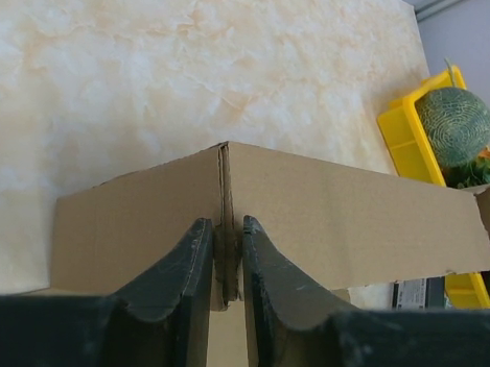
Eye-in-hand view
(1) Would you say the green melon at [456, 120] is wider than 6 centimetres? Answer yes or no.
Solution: yes
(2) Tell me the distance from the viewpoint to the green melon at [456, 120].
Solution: about 56.0 centimetres
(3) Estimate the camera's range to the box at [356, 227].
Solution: about 19.5 centimetres
